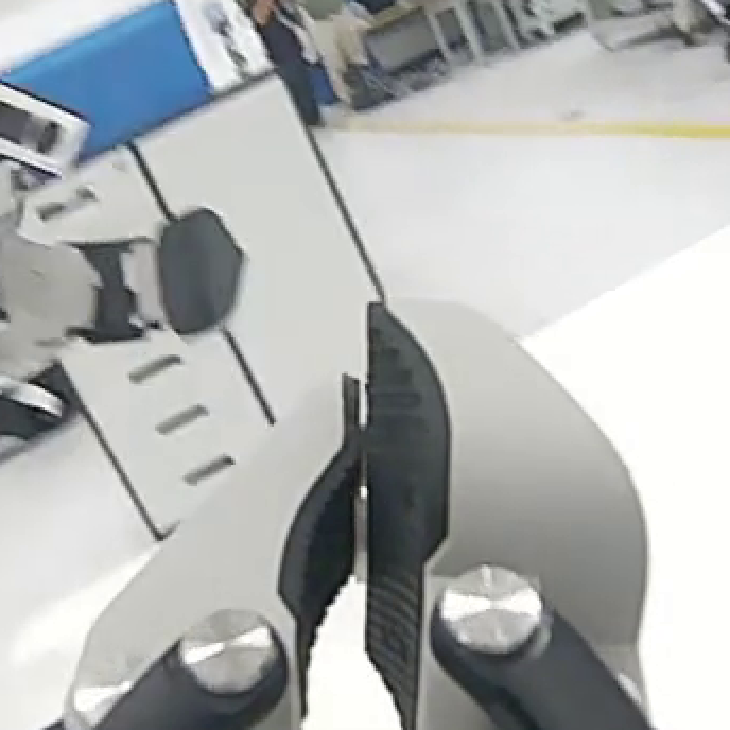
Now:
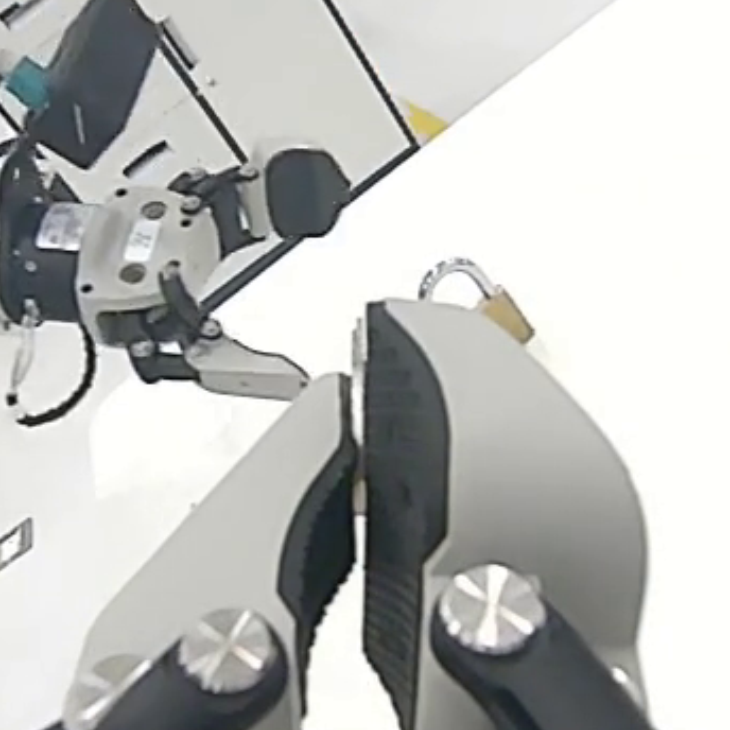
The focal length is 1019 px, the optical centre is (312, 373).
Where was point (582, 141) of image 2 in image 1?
[591, 402]
